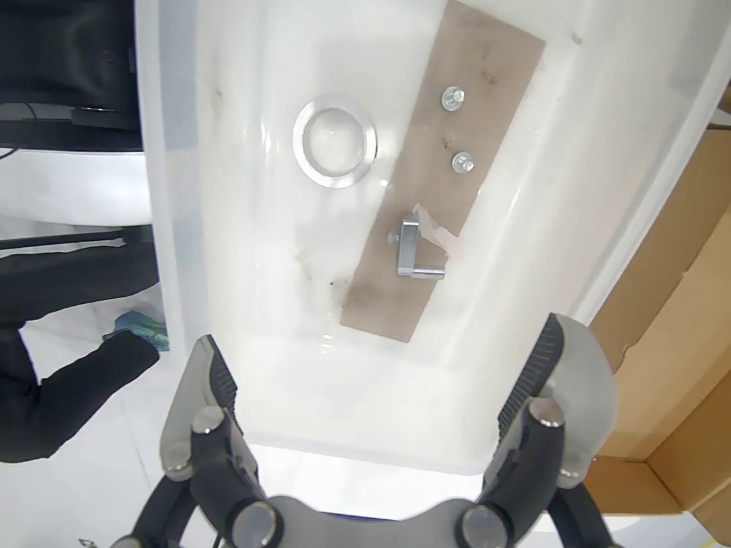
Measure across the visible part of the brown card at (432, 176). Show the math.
Real span ≈ 5.9 cm
Edges: (395, 161), (477, 195)
Span in the image = √((477 - 395)² + (195 - 161)²) = 89 px
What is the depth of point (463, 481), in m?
0.38
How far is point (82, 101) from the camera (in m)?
0.48
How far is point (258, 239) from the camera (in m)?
0.22
